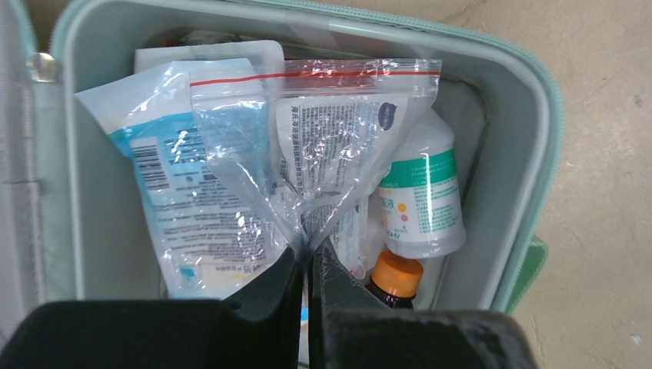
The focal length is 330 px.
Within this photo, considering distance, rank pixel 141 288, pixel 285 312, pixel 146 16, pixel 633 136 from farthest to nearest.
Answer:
pixel 141 288 → pixel 633 136 → pixel 146 16 → pixel 285 312

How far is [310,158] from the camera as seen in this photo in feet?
0.422

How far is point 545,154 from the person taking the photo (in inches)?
4.93

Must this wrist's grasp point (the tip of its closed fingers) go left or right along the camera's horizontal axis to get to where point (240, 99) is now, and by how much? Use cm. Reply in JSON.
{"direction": "left", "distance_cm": 3.5}

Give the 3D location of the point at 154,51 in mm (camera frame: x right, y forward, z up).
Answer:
(-93, 174, 72)

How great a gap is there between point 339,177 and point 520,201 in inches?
2.87

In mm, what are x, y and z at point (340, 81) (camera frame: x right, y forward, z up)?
(4, 139, 45)

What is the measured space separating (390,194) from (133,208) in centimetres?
16.4

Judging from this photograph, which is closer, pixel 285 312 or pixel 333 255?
pixel 285 312

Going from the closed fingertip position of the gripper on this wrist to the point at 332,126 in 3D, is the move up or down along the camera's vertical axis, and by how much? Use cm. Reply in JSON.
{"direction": "up", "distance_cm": 4.8}

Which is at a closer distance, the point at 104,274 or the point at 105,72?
the point at 105,72

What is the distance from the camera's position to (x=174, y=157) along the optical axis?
18.2 centimetres

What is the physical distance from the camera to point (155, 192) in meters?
0.193

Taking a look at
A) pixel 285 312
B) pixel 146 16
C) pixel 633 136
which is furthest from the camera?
pixel 633 136

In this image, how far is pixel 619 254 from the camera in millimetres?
207

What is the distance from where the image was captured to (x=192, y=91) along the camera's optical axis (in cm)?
16.1

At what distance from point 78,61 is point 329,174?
0.439ft

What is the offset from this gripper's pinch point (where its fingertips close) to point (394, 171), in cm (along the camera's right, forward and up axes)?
(4.0, 2.1, 3.3)

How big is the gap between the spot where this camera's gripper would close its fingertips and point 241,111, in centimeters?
7.0

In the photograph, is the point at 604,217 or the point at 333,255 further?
the point at 604,217

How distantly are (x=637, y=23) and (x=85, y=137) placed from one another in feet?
0.978

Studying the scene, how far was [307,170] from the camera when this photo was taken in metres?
0.130

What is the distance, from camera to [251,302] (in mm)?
79

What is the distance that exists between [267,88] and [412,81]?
65 mm

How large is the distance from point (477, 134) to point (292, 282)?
6.02 inches

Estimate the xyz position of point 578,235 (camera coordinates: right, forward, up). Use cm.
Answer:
(15.8, 20.8, -3.1)

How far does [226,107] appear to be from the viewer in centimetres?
15.7
